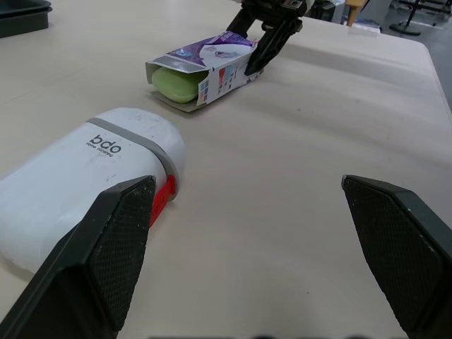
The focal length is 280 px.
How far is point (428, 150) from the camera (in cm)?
26.6
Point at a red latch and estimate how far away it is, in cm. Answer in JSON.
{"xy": [168, 190], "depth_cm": 17.4}
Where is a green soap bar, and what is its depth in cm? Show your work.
Location: (178, 86)
Edges: (177, 102), (180, 72)
Size in the image = sqrt((180 - 177)^2 + (102 - 72)^2) = 30 px
Physical size: about 2.8 cm
Distance = focal length * physical size / size in the image = 280 * 2.8 / 30 = 26.1 cm
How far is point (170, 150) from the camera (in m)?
0.18
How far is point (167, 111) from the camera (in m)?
0.27
